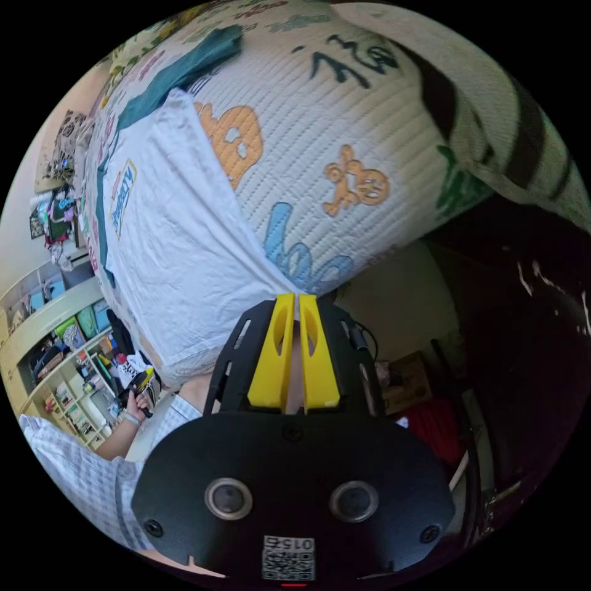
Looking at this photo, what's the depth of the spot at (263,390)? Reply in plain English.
In camera coordinates, the spot at (263,390) has a depth of 62mm.

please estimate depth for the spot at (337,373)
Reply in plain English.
The depth at the spot at (337,373) is 67mm.

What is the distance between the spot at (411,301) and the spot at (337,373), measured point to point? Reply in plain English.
A straight line from the spot at (411,301) to the spot at (337,373) would be 702mm long.

